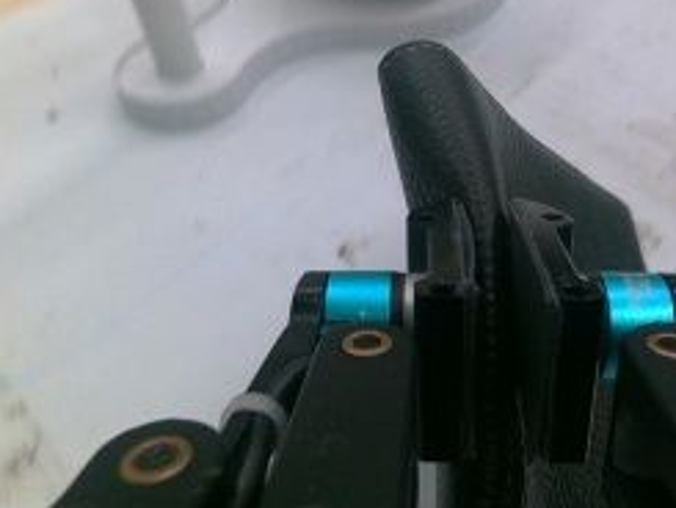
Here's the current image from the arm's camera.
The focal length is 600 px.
(1) Quick sanity check: pixel (x=233, y=197) more than 0.4 m out from the camera? (yes/no)
Solution: No
(2) Which of these is closer to the viewer: pixel (x=495, y=316) or pixel (x=321, y=26)?
Solution: Pixel (x=495, y=316)
(3) How far off is pixel (x=172, y=208) from whoever took this picture?
Solution: Around 0.252 m
(4) Camera-to-pixel (x=393, y=172) range?
Solution: Around 0.255 m
(5) For pixel (x=324, y=183) and pixel (x=213, y=396), whose distance to the camera is larger?
Solution: Pixel (x=324, y=183)
(6) How distant is pixel (x=172, y=208) from pixel (x=213, y=396)?
Solution: Around 0.086 m
(7) How far does pixel (x=321, y=26) sit from pixel (x=495, y=316)?
Solution: Around 0.244 m
(8) Tell me the distance between pixel (x=324, y=183) and pixel (x=393, y=172).
Solution: Around 0.029 m
